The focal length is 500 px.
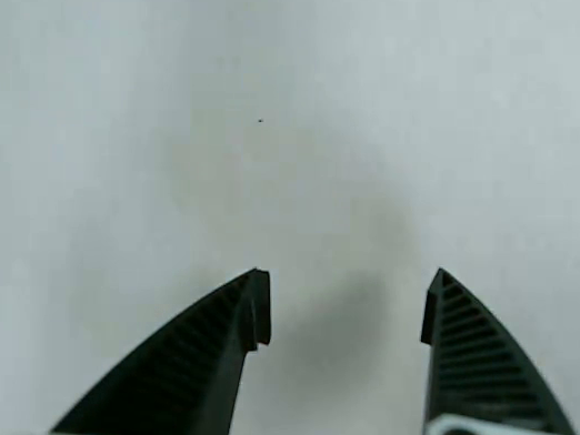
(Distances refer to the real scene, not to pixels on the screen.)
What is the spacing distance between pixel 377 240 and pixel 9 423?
178 millimetres

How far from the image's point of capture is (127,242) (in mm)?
192

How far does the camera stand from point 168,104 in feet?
0.607

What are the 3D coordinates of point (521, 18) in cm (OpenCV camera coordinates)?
(6.4, -5.5, 13.9)

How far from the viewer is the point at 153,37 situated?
0.188m

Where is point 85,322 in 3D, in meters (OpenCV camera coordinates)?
(-0.081, 0.041, 0.200)

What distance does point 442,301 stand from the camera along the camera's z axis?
115mm

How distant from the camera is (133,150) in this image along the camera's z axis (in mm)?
191

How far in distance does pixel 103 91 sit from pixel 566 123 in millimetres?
161

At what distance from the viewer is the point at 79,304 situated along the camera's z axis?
20.1 centimetres

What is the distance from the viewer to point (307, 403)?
6.42 inches

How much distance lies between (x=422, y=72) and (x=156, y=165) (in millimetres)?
100

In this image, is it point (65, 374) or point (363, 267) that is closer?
point (363, 267)

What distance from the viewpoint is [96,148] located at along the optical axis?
19.8 cm

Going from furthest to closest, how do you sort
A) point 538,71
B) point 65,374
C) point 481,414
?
point 65,374, point 538,71, point 481,414

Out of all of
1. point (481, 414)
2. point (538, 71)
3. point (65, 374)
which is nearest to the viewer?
point (481, 414)

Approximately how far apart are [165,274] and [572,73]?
0.145m

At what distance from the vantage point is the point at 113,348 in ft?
0.638

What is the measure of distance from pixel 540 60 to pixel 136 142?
138mm

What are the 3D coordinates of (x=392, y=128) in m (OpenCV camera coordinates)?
(0.031, -0.027, 0.153)

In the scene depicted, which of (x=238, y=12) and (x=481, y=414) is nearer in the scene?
(x=481, y=414)

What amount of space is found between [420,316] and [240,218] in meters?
0.068

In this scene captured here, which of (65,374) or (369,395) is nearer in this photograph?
(369,395)
